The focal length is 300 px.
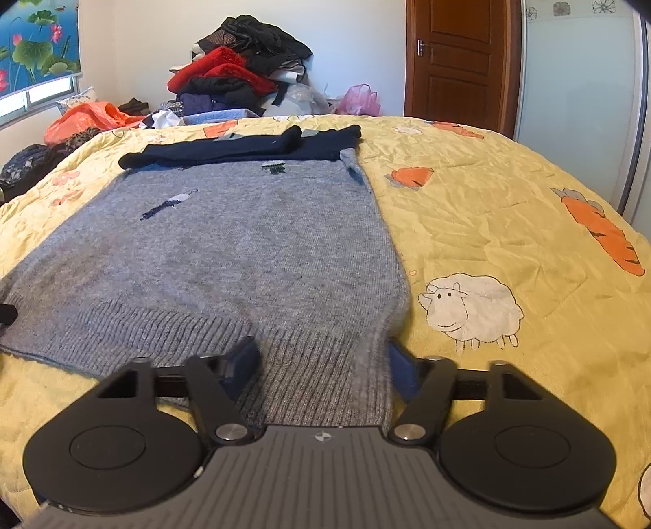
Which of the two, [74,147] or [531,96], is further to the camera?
[531,96]

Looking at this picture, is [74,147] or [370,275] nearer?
[370,275]

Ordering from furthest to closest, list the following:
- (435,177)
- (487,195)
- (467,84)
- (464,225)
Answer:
(467,84) → (435,177) → (487,195) → (464,225)

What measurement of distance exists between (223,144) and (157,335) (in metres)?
0.411

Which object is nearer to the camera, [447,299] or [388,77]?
[447,299]

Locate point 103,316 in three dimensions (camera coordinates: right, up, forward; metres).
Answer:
(-0.150, -0.031, 0.169)

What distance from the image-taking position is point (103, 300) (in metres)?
0.182

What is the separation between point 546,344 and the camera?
146mm

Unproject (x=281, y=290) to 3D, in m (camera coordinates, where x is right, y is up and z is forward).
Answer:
(-0.026, -0.012, 0.194)

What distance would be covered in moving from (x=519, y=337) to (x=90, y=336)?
10.78 inches

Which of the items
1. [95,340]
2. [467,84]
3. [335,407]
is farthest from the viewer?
[467,84]

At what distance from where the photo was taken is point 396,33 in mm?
1778

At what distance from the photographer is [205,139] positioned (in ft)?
1.860

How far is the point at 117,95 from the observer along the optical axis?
2090 mm

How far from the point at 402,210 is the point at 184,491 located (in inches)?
11.00

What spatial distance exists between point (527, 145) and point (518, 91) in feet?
0.905

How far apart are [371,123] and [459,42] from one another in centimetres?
206.7

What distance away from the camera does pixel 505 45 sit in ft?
5.317

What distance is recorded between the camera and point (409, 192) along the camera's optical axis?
318mm

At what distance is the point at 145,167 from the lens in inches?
17.78

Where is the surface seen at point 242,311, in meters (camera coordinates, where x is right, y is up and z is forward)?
(-0.047, -0.024, 0.177)

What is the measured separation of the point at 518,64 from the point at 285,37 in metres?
1.679

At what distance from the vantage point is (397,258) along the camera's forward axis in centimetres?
21.3
